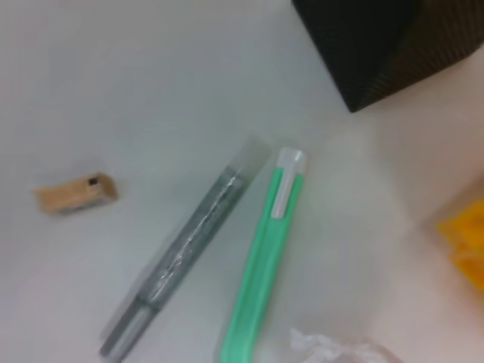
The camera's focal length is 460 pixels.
**Hey, how wide's the eraser, in cm? Digits only.**
1.4

**The eraser — depth, in cm? Digits only.**
22.0

**Which is nearer in depth, the pen holder or the paper ball?**
pen holder

